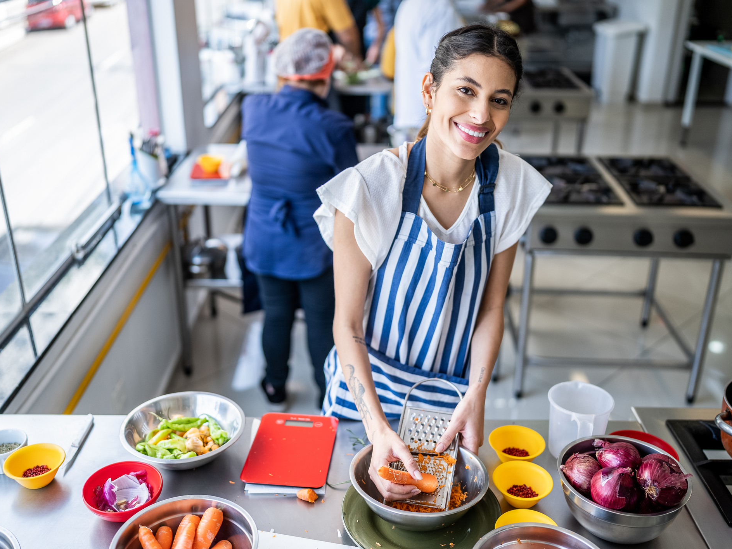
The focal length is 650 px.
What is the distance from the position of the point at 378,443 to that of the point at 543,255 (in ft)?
6.01

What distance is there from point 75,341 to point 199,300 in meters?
1.70

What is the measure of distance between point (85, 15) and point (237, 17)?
320cm

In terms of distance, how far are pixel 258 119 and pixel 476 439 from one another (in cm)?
156

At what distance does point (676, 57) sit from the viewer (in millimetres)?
7610

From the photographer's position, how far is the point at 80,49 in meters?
2.52

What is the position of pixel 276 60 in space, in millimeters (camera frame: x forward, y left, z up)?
(2446, 336, 806)

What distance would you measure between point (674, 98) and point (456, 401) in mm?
7565

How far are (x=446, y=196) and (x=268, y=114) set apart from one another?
3.76 feet

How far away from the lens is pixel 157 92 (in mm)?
3195

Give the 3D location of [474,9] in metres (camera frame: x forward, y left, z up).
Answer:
(8.25, -1.37, 3.36)

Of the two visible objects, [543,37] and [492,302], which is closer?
[492,302]

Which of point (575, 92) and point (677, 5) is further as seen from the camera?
point (677, 5)

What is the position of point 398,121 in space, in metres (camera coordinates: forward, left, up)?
(3.40, -0.17, 0.80)

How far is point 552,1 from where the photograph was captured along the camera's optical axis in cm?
828

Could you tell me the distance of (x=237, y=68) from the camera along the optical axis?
473cm

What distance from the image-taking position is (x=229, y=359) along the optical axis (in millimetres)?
3309

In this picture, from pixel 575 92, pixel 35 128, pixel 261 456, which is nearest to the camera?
pixel 261 456

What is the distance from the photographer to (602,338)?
3.55 meters

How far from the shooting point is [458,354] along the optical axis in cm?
162

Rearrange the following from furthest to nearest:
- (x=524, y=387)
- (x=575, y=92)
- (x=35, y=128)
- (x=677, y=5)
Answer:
(x=677, y=5), (x=575, y=92), (x=524, y=387), (x=35, y=128)

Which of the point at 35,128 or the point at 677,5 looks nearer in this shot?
the point at 35,128

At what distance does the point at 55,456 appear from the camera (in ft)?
4.31
